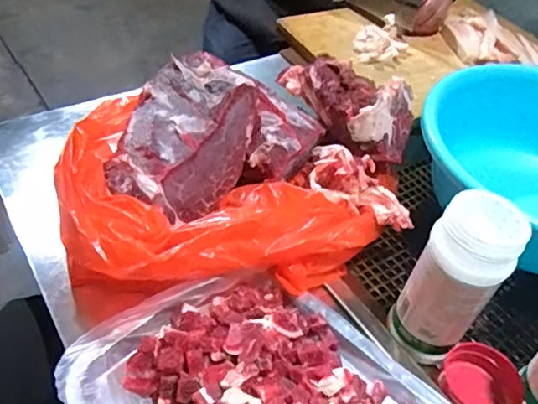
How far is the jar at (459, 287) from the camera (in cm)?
42.5
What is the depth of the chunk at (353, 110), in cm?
58.3
